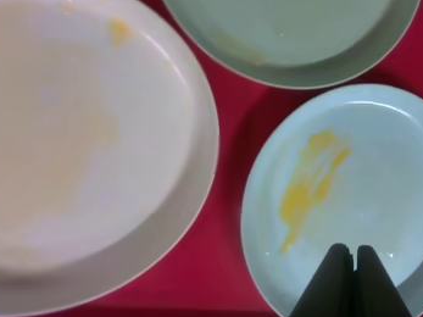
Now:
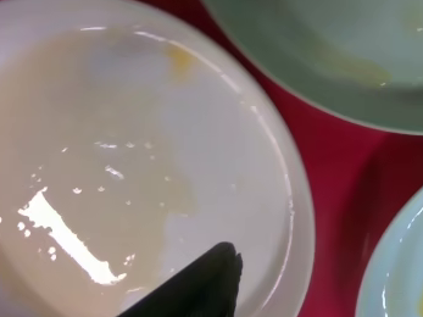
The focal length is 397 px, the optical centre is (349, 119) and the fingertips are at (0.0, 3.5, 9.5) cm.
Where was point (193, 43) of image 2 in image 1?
[137, 19]
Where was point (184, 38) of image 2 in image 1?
[130, 15]
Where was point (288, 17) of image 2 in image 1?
[207, 17]
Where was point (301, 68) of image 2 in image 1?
[216, 44]
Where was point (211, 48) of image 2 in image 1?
[154, 23]
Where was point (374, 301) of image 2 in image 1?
[251, 207]
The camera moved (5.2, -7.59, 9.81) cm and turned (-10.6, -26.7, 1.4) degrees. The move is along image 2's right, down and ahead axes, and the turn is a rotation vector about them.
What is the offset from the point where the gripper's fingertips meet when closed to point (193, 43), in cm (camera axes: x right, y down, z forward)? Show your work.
Match in image 1: (137, 19)
Lens distortion: small
With the camera's turn undone = (137, 19) rotated by (10.6, 26.7, -1.4) degrees = (331, -44)
Disparity in x = 331 - 193 = 138 px
Pixels from centre = 331 - 349 = -18 px
Depth = (focal length * move right - pixels from centre * move ahead) / disparity = (397 * 5.2 - (-18) * 9.81) / 138 = (2064.4 - (-176.58)) / 138 = 2240.98 / 138 = 16.2 cm
Right of the camera = (x - centre x) * depth / focal length = (193 - 349) * 16.2 / 397 = -6.4 cm
Down from the camera = (y - centre y) * depth / focal length = (43 - 119) * 16.2 / 397 = -3.1 cm
Offset = (right, down, depth) - fingertips = (-6.4, -3.1, 16.2) - (0.0, 3.5, 9.5) = (-6.4, -6.6, 6.7) cm
Between the fingers? no
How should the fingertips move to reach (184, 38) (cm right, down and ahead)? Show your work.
Match in image 1: (130, 15)
Lens distortion: small
With the camera's turn undone = (130, 15) rotated by (10.6, 26.7, -1.4) degrees = (325, -47)
Disparity in x = 325 - 184 = 141 px
Pixels from centre = 325 - 349 = -24 px
Depth = (focal length * move right - pixels from centre * move ahead) / disparity = (397 * 5.2 - (-24) * 9.81) / 141 = (2064.4 - (-235.44)) / 141 = 2299.84 / 141 = 16.3 cm
Right of the camera = (x - centre x) * depth / focal length = (184 - 349) * 16.3 / 397 = -6.8 cm
Down from the camera = (y - centre y) * depth / focal length = (38 - 119) * 16.3 / 397 = -3.3 cm
Offset = (right, down, depth) - fingertips = (-6.8, -3.3, 16.3) - (0.0, 3.5, 9.5) = (-6.8, -6.8, 6.8) cm
Between the fingers? no
